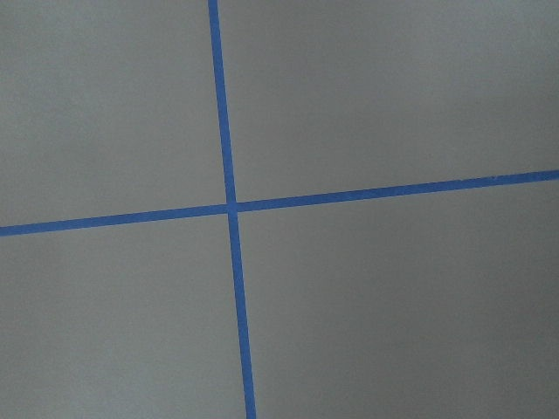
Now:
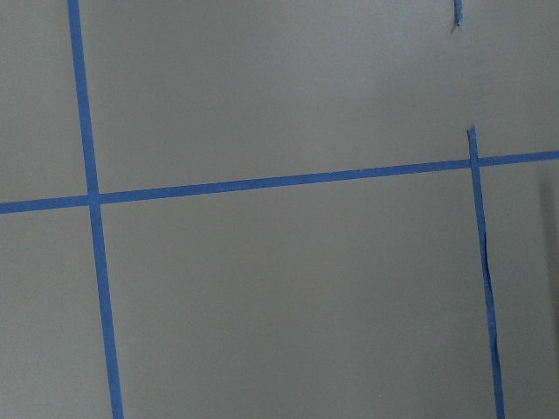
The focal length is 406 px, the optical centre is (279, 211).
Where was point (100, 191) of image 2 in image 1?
[238, 200]
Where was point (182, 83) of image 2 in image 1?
[312, 96]
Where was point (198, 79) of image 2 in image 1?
[328, 92]
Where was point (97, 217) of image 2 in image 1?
[234, 225]
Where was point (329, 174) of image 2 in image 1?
[461, 181]
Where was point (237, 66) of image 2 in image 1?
[365, 77]
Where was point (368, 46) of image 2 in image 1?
[502, 48]
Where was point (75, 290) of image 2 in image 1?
[215, 291]
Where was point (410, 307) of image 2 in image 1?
[553, 325]
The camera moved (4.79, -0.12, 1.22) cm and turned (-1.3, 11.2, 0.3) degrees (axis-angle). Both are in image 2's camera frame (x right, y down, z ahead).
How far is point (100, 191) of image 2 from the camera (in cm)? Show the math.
Same point in image 1: (238, 200)
Lens distortion: small
Corrected for the turn = (238, 200) rotated by (1.3, -11.2, -0.3) degrees = (155, 191)
Parallax in x = 155 - 100 = 55 px
Pixels from centre = 155 - 279 = -124 px
Depth = (focal length * move right - pixels from centre * move ahead) / parallax = (406 * 4.79 - (-124) * 1.22) / 55 = (1944.74 - (-151.28)) / 55 = 2096.02 / 55 = 38.1 cm
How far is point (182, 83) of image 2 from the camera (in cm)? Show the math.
Same point in image 1: (312, 96)
Lens distortion: small
Corrected for the turn = (312, 96) rotated by (1.3, -11.2, -0.3) degrees = (232, 86)
Parallax in x = 232 - 182 = 50 px
Pixels from centre = 232 - 279 = -47 px
Depth = (focal length * move right - pixels from centre * move ahead) / parallax = (406 * 4.79 - (-47) * 1.22) / 50 = (1944.74 - (-57.34)) / 50 = 2002.08 / 50 = 40.0 cm
